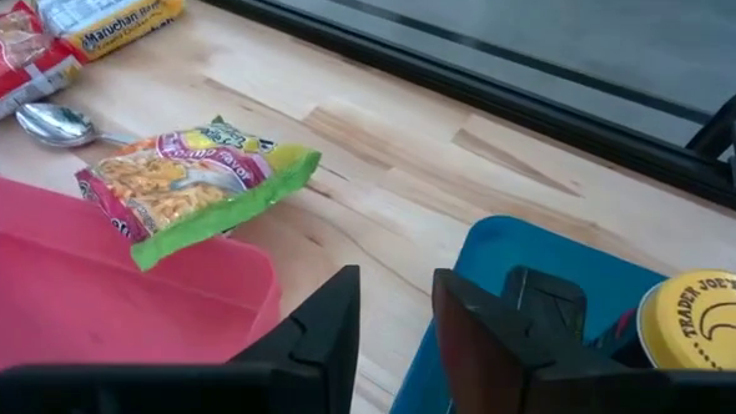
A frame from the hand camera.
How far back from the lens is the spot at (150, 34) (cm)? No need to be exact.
43cm.
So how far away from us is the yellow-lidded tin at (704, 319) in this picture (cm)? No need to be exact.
13cm.
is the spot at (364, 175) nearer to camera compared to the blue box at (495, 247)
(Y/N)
N.
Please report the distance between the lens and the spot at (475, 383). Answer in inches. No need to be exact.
3in.
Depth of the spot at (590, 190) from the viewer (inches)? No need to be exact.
12in.
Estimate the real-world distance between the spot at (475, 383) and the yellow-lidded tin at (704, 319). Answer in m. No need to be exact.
0.10m.
